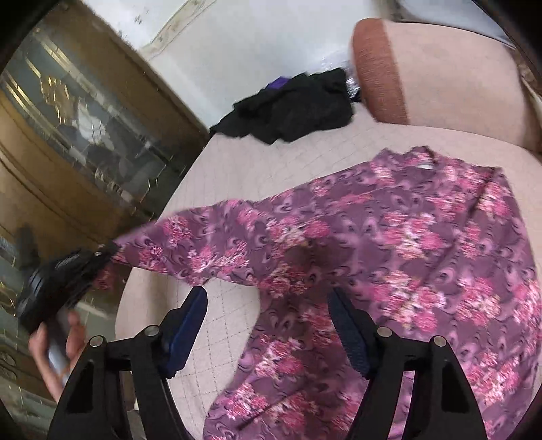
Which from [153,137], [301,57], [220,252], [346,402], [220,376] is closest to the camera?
[346,402]

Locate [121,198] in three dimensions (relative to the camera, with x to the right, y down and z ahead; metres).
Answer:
(-0.626, -0.144, 0.720)

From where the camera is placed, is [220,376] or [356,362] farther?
[220,376]

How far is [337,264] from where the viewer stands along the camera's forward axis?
0.237 m

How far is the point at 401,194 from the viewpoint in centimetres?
22.7

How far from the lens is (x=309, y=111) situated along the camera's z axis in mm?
365

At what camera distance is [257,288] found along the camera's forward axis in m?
0.278

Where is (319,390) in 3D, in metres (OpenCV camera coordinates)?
(0.054, 0.164, 0.164)

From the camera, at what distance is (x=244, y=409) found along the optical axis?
0.588 ft

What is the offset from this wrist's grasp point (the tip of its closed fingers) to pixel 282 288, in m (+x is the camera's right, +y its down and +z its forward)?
(0.017, 0.033, 0.120)

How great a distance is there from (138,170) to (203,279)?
0.731 metres

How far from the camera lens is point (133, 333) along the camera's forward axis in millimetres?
366

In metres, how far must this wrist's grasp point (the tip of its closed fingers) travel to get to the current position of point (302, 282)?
0.124

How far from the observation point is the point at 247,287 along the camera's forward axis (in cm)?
28.6

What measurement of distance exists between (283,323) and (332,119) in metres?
0.383

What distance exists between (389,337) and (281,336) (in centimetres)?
17.9

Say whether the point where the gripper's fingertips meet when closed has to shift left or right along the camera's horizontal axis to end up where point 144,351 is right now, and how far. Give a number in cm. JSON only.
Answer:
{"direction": "left", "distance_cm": 4.7}

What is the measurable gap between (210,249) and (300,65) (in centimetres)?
69.2

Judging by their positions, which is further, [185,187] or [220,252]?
[185,187]

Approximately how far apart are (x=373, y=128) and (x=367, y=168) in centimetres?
14.7

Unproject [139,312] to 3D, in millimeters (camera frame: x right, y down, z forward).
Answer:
(-296, 186, 388)

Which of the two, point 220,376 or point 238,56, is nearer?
point 220,376

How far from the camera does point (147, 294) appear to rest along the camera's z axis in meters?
0.404

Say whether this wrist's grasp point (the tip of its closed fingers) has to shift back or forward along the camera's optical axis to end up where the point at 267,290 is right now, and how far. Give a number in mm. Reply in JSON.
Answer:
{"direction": "forward", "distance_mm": 126}

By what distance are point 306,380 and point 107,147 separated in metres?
0.964

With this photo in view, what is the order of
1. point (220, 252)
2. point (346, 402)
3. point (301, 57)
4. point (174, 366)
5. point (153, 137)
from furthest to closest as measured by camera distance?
point (153, 137) → point (301, 57) → point (220, 252) → point (346, 402) → point (174, 366)

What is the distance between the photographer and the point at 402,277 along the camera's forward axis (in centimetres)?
19.2
